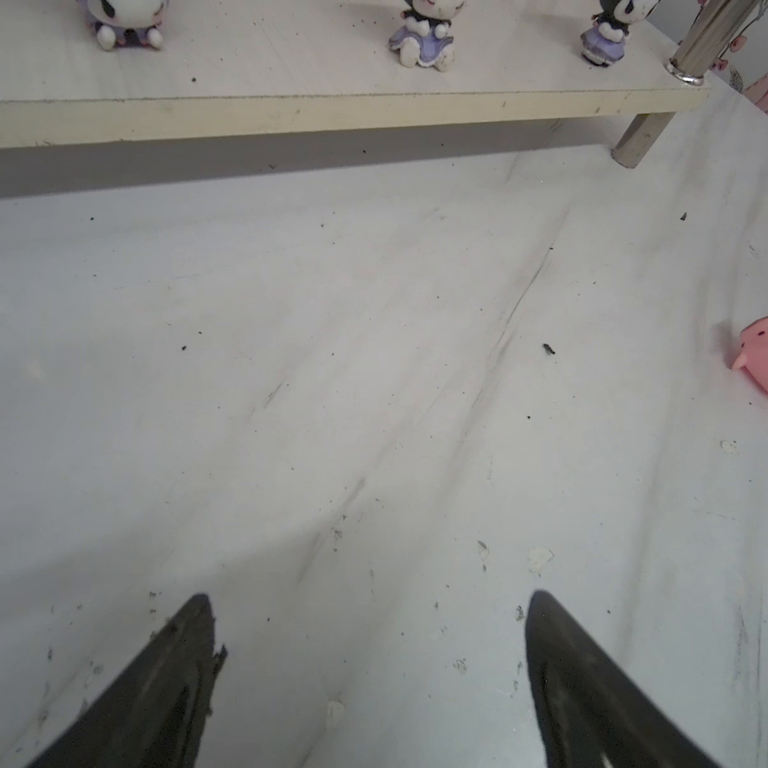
In this camera frame, the fingers aim at the figurine seen at (x=423, y=41) once they move up.
The left/right gap between the gripper fingers and the figurine seen at (x=423, y=41) measures three centimetres right.
Compared with the jaws, the chrome leg seen at (x=708, y=27) is off to the right.
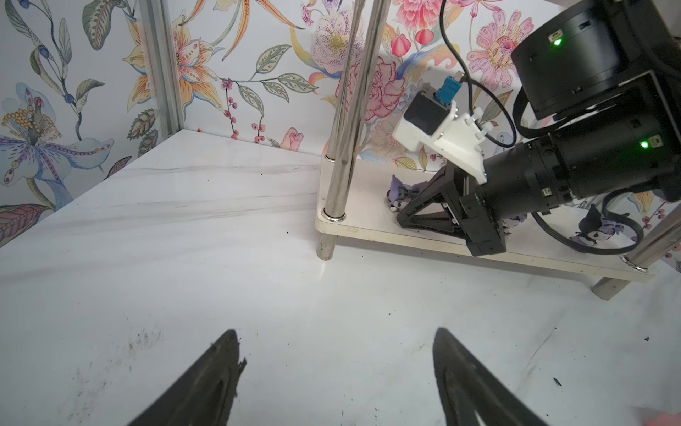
The left/right gap between the gripper fingers and the tiny purple-and-black cartoon figurine seen at (x=597, y=228) measures thirty-six centimetres right.
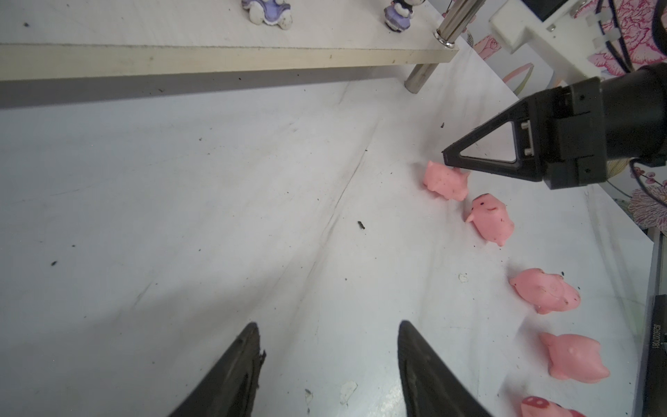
The left/right gap between the gripper fingers and the glossy plastic figurine seen at (x=573, y=349) measures nineteen centimetres right.
